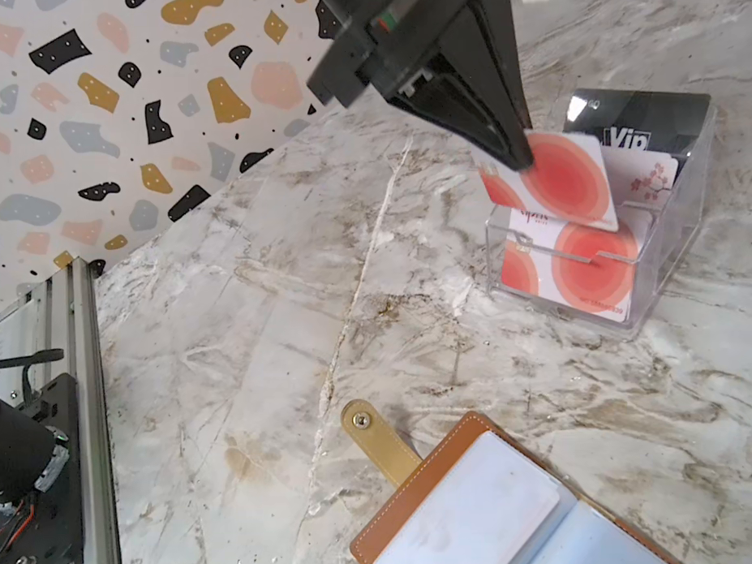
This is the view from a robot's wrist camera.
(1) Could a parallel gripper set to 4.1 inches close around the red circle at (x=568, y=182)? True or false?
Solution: true
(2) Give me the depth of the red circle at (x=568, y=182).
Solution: Along the camera's viewing axis, the red circle at (x=568, y=182) is 11.0 inches out.
